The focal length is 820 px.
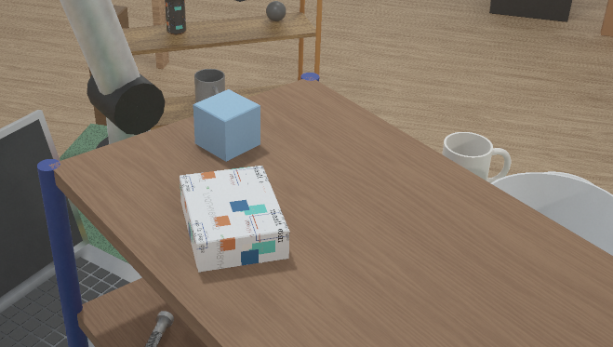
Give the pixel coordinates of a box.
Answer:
(233, 218)

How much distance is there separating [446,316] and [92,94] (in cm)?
81.9

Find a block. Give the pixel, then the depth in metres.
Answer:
[227, 125], 0.676 metres

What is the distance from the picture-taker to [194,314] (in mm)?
541

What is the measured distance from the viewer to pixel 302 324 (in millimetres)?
536

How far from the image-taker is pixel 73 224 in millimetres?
1089

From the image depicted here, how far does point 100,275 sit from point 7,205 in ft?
0.481

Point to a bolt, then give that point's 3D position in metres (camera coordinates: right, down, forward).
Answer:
(157,333), at (-0.132, 0.142, 0.732)

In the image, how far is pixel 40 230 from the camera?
1047mm

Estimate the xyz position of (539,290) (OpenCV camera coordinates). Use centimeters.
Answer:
(16.2, 8.1, 57.0)

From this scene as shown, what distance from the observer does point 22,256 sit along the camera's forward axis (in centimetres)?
102.8

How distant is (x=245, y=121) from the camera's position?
691mm

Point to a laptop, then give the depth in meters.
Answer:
(0, 262), 1.003 meters

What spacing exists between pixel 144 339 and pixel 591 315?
391 mm

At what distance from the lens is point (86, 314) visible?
76.6cm

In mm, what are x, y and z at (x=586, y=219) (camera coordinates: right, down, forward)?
(379, 62, 1106)

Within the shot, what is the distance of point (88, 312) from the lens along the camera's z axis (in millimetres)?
769
